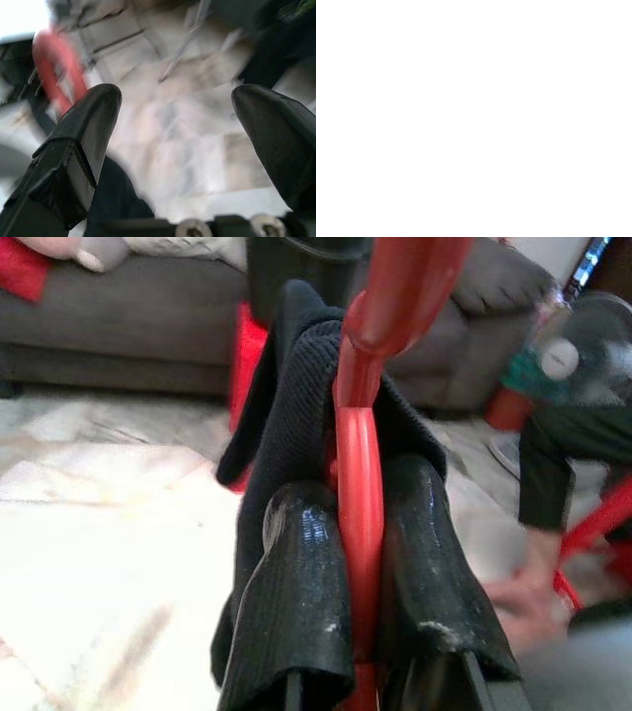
point <289, 194> range from camera: 6.7 cm
camera-to-point <190, 170> distance: 94.4 cm
point <289, 188> distance to camera: 6.7 cm
point <293, 163>–point <289, 188> distance: 1.0 cm
Euclidean point <190, 170>–point <296, 140>: 92.5 cm
point <289, 194> distance from point <55, 207>: 7.7 cm
